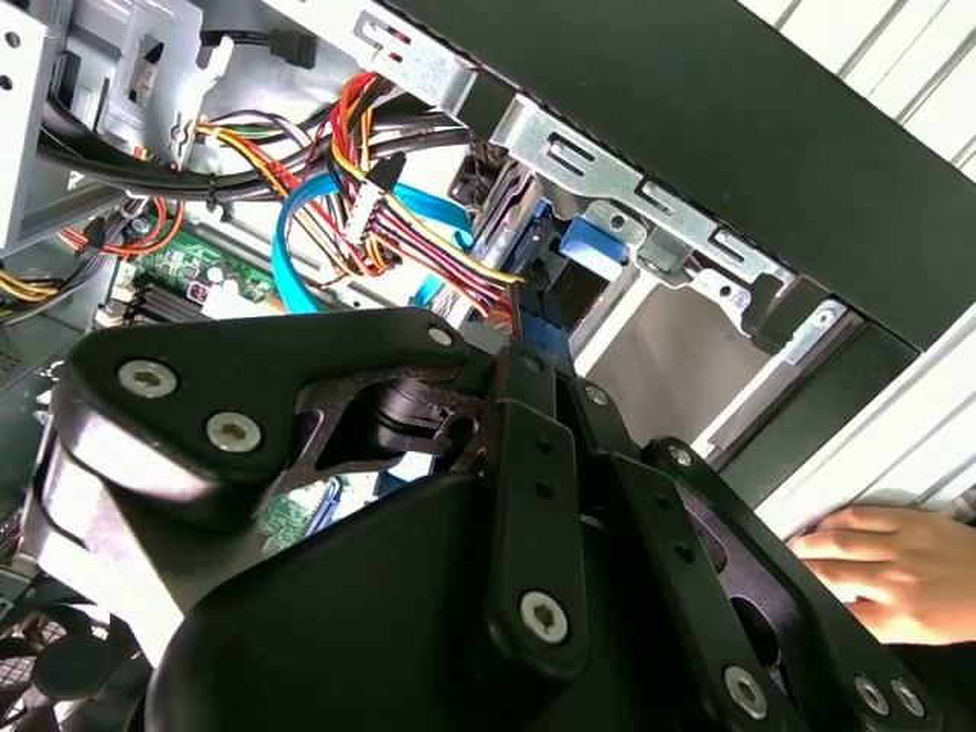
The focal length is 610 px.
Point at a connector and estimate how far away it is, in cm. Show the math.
Location: (293, 46)
Endpoints: (269, 42), (316, 54)
Apparent size = √((316 − 269)² + (54 − 42)²) = 49 px
Real size ≈ 2.1 cm
Distance from the camera = focal length × real size ÷ apparent size = 610 × 2.1 ÷ 49 = 26.1 cm
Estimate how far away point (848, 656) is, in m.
0.09
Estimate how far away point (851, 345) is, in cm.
15.3
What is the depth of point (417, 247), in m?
0.16
